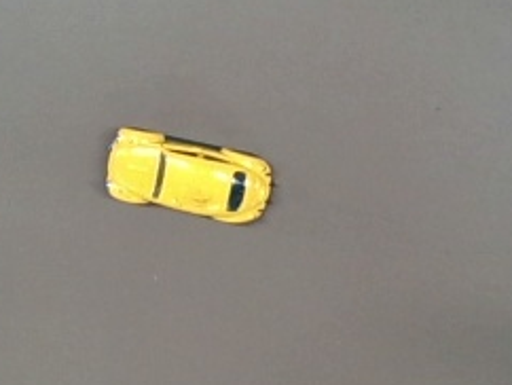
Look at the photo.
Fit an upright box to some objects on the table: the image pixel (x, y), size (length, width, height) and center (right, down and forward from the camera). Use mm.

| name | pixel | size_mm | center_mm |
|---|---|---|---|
| yellow toy car | [187, 176] | [102, 44, 38] | [-42, -12, 529] |

